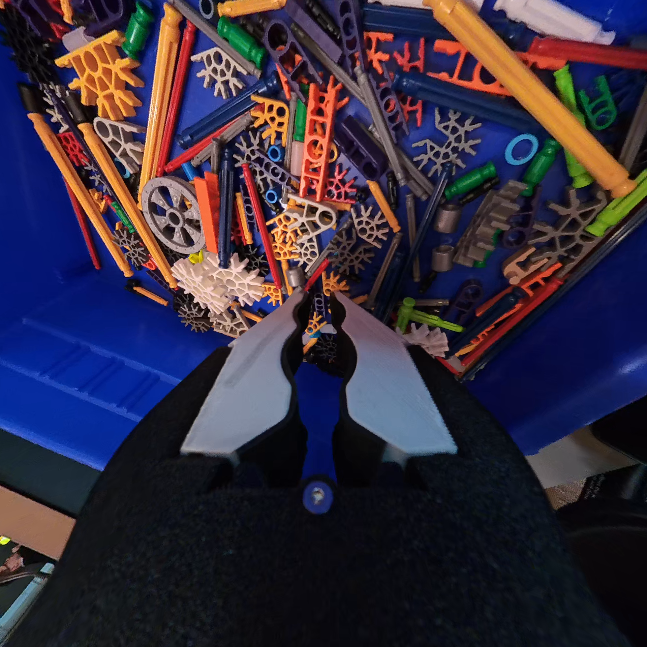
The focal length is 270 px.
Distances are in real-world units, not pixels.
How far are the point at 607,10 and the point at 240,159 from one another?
0.406ft

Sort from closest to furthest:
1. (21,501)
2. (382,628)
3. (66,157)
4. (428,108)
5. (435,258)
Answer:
(382,628) < (428,108) < (435,258) < (66,157) < (21,501)

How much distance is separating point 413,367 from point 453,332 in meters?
0.07

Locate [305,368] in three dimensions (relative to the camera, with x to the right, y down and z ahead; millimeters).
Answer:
(-13, 32, 192)

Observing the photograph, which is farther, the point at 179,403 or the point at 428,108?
the point at 428,108

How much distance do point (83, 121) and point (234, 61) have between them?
0.270ft

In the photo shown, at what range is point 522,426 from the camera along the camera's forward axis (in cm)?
11.4

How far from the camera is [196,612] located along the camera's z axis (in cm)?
3.9

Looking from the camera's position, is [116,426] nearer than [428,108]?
No

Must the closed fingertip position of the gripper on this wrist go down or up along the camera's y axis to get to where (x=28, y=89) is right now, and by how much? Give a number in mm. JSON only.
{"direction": "up", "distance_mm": 91}

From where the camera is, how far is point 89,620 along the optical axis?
0.124ft

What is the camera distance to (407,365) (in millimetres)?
87

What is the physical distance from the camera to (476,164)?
0.335 ft

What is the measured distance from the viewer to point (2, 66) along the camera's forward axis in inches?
4.62

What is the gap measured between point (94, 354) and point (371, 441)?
0.18m

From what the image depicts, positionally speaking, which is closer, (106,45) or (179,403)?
(179,403)

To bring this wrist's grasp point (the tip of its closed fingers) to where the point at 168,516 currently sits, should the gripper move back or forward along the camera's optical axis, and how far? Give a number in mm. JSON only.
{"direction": "back", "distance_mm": 103}

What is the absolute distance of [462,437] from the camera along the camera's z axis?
0.216 ft

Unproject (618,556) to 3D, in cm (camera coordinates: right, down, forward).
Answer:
(12.2, 9.7, 11.2)

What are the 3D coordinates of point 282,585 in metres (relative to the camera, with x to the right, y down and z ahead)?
(-0.006, 0.040, 0.041)

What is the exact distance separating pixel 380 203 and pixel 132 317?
0.18 meters

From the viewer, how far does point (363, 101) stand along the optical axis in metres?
0.10

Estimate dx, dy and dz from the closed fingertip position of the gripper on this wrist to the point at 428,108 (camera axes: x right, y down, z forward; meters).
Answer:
(0.037, -0.060, -0.056)

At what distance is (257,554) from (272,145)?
0.422 feet

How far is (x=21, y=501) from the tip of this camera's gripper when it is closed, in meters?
0.41

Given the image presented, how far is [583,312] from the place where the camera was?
4.10 inches

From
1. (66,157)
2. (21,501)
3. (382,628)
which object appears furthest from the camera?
(21,501)
